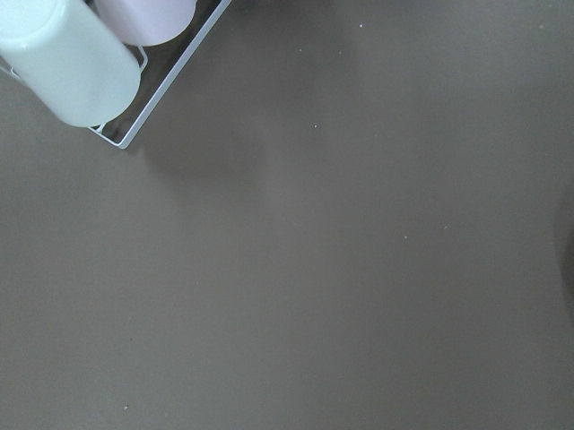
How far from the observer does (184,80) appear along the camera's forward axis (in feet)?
1.33

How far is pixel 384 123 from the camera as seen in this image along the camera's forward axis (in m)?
0.41

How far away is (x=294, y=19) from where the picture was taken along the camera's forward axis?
41.1 cm

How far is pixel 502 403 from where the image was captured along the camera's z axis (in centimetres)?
38.9

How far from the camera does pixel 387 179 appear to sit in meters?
0.40

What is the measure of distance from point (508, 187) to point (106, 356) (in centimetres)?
41.4

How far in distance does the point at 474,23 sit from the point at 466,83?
0.204 ft

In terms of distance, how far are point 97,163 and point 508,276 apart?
40.8cm

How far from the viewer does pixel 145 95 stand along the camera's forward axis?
1.316 feet

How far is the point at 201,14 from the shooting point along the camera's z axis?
407 mm

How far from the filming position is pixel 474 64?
16.14 inches

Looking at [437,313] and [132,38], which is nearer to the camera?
[132,38]

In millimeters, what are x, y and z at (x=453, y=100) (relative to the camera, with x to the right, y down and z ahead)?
(162, -114, 407)

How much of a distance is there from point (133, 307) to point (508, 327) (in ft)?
1.16

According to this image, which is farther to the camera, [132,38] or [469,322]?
[469,322]

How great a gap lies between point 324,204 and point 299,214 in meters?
0.03

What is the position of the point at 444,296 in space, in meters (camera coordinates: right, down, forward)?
(0.148, 0.075, 0.395)

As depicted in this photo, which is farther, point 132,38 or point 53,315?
point 53,315

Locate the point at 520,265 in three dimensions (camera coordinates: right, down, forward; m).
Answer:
(0.223, 0.046, 0.398)

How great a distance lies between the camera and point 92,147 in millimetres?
400

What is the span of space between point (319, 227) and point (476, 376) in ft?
0.67
